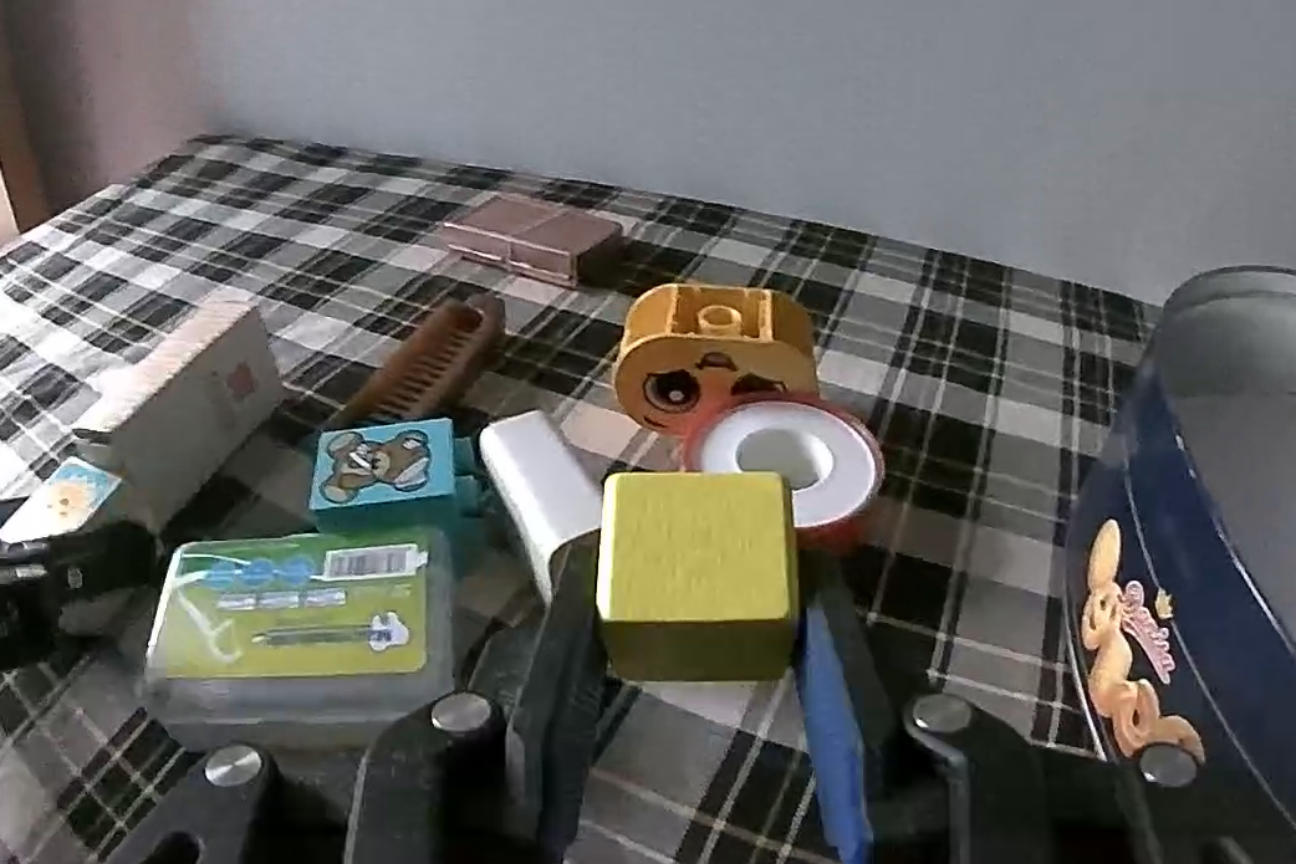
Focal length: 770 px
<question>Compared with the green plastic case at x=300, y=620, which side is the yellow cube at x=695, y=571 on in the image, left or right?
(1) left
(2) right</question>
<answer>2</answer>
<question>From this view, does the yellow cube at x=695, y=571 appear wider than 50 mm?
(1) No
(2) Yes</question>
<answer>1</answer>
